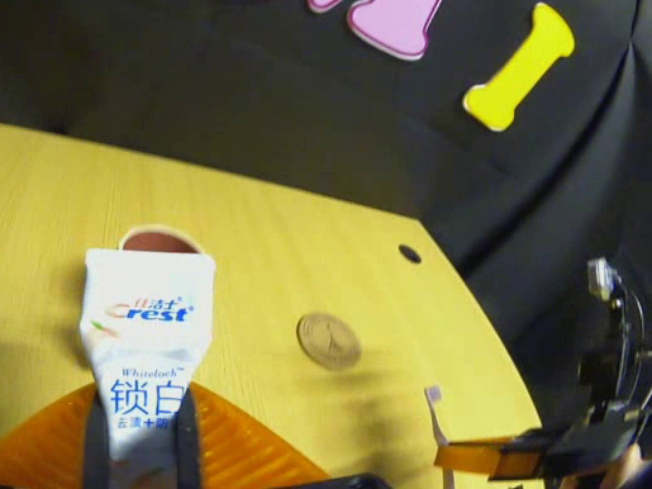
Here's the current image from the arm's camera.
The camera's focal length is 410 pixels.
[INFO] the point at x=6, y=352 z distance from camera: 0.229 metres
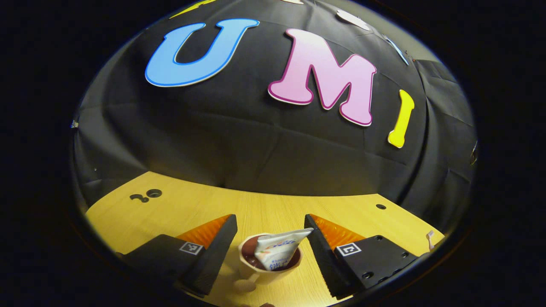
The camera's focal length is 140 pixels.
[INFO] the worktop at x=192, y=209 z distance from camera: 0.260 metres
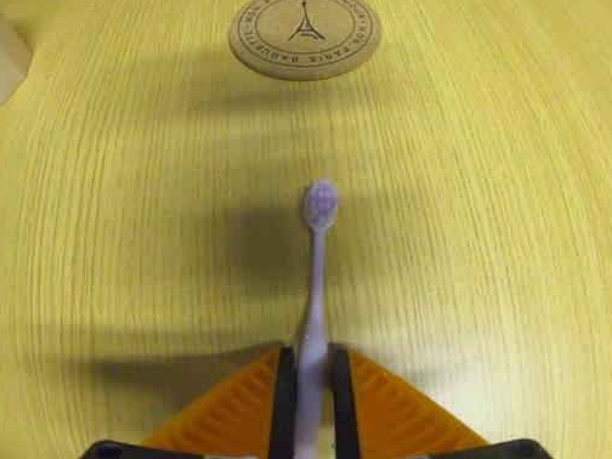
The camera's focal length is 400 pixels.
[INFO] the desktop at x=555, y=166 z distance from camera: 0.173 metres
